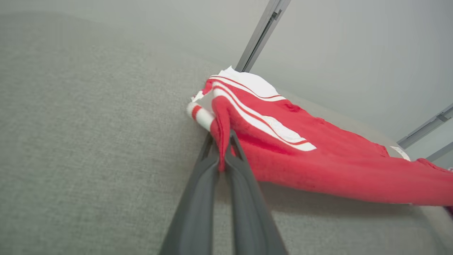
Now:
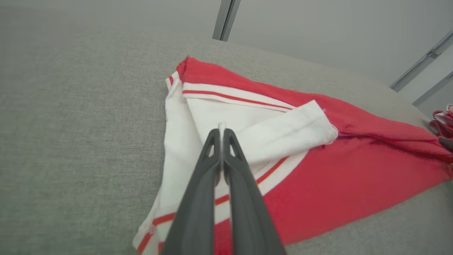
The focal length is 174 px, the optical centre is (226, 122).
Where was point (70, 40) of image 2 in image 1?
[129, 57]
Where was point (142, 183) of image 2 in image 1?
[175, 183]
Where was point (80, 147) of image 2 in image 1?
[132, 145]
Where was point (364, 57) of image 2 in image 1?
[374, 109]
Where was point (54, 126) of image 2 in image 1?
[114, 125]
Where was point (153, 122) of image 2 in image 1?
[188, 136]
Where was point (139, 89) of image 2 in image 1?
[179, 107]
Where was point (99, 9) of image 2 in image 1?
[144, 30]
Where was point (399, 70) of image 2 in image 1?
[408, 127]
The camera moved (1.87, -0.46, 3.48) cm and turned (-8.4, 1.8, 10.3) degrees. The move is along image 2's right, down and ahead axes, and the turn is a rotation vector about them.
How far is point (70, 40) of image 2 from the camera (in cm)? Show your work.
Same point in image 1: (129, 57)
Lens distortion: too large to triangulate
Depth by eye ≈ 20.9 cm
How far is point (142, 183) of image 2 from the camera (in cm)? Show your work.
Same point in image 1: (175, 183)
Lens distortion: small
Corrected for the turn = (175, 183) rotated by (8.4, -1.8, -10.3) degrees = (180, 164)
Shift in x = 180 − 142 = 38 px
Pixels from centre = 180 − 226 = -46 px
Depth = (focal length × move right − pixels from centre × move ahead) / shift = (174 × 1.87 − (-46) × 3.48) / 38 = (325.38 − (-160.08)) / 38 = 485.46 / 38 = 12.8 cm
